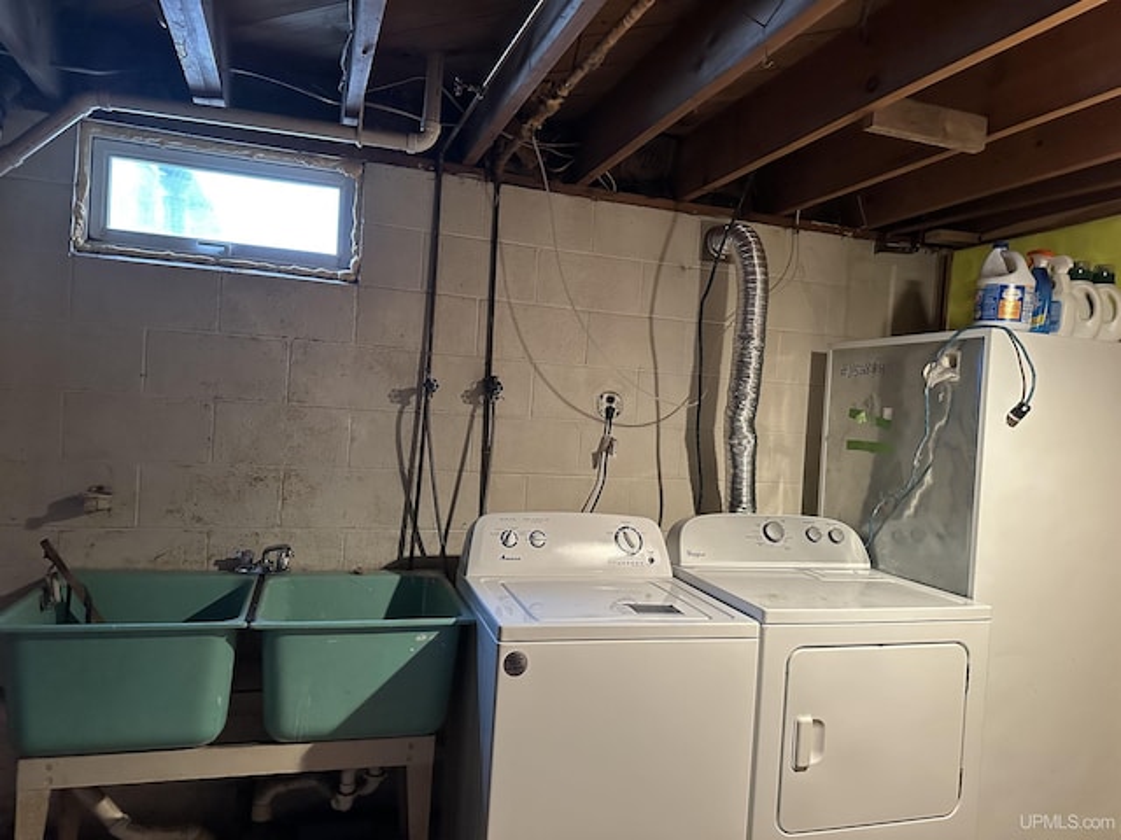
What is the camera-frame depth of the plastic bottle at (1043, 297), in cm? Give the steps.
Edge pixels: (1045, 252), (1045, 333)
Physical size parallel to the image plane ≈ 22.9 cm
Apparent size = 333 − 252 = 81 px
Focal length ≈ 750 px
Depth = focal length × physical size / apparent size = 750 × 22.9 / 81 = 212.0 cm
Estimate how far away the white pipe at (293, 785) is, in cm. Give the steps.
Edge pixels: (250, 815), (329, 786)
Physical size parallel to the image plane ≈ 22.9 cm
Apparent size = √((329 − 250)² + (815 − 786)²) = 84 px
Depth = focal length × physical size / apparent size = 750 × 22.9 / 84 = 204.5 cm
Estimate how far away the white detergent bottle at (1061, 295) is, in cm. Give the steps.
Edge pixels: (1061, 254), (1063, 336)
Physical size parallel to the image plane ≈ 23.0 cm
Apparent size = √((1063 − 1061)² + (336 − 254)²) = 82 px
Depth = focal length × physical size / apparent size = 750 × 23.0 / 82 = 210.4 cm
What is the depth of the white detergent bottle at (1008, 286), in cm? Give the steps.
Edge pixels: (1005, 243), (1005, 327)
Physical size parallel to the image plane ≈ 23.2 cm
Apparent size = 327 − 243 = 84 px
Depth = focal length × physical size / apparent size = 750 × 23.2 / 84 = 207.1 cm
